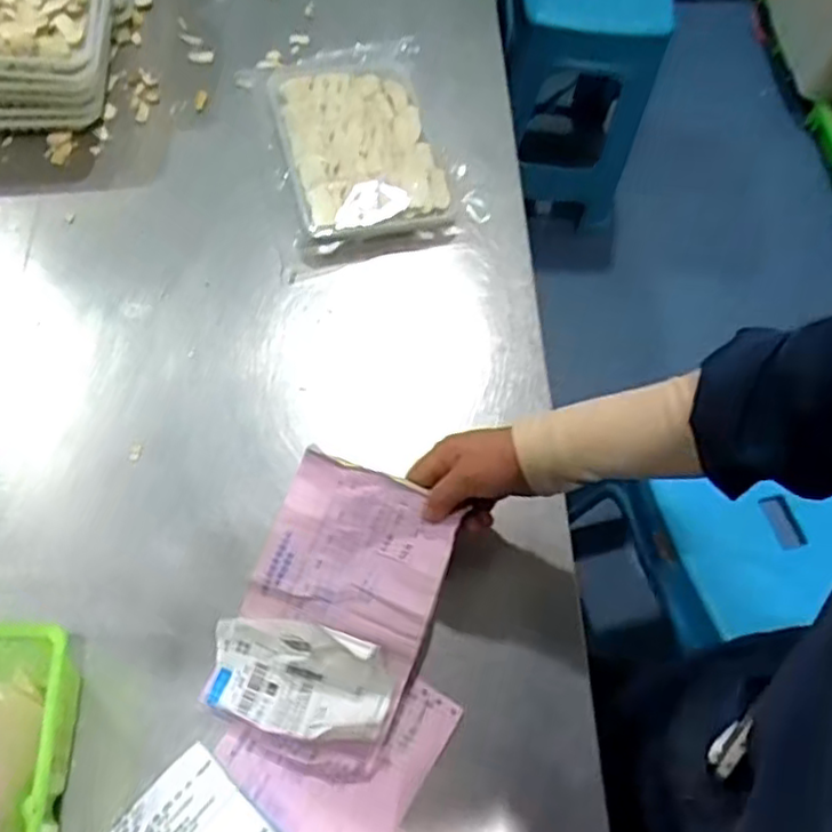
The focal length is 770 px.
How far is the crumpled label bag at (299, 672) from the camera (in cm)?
56.8
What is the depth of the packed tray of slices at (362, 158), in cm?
83.6
